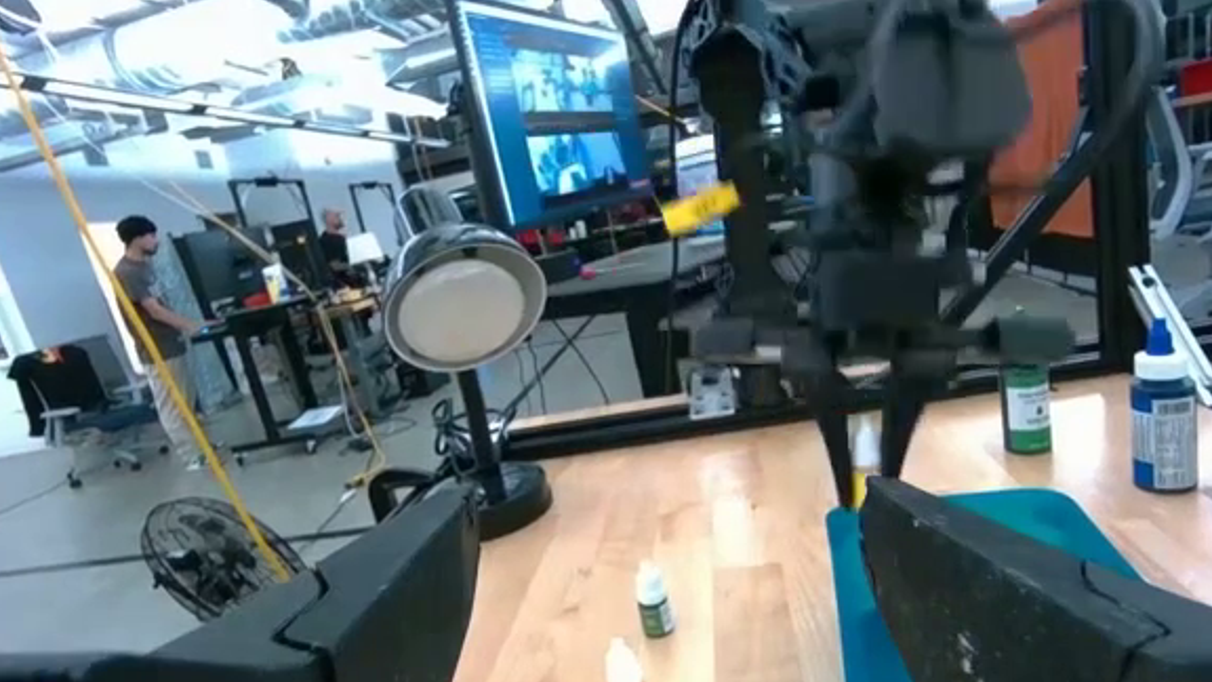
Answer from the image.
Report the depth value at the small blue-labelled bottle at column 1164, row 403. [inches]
Approx. 17.8 in.

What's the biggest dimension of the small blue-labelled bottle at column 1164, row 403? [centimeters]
Approx. 11.8 cm.

